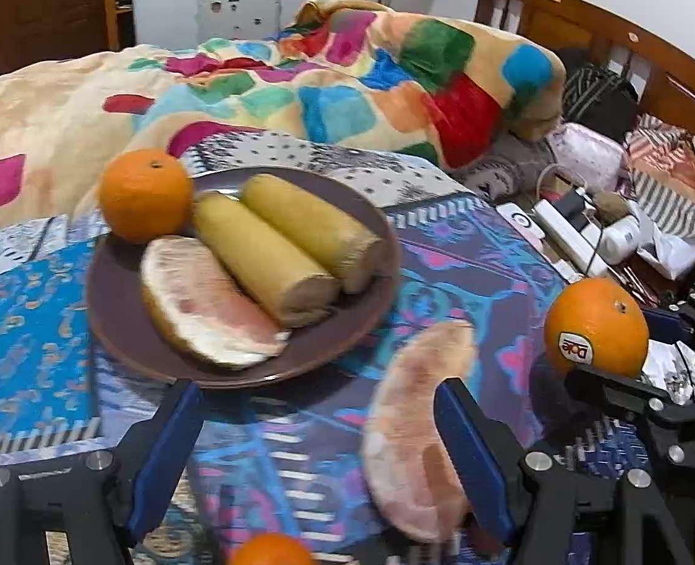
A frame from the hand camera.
Q1. Along the optical axis, what's the offset from the pomelo slice near [417, 436] to point [211, 20]?
A1. about 1112 millimetres

Q2. Let me know the depth of the small orange near [146, 201].
A2. about 201 millimetres

Q3. Which is farther from the spot the photo was taken from, point [313, 442] or point [474, 387]?
A3. point [474, 387]

Q4. I need the actual distance from the pomelo slice near [417, 436] to the small orange near [146, 201], not the on-screen one.
A4. about 194 millimetres

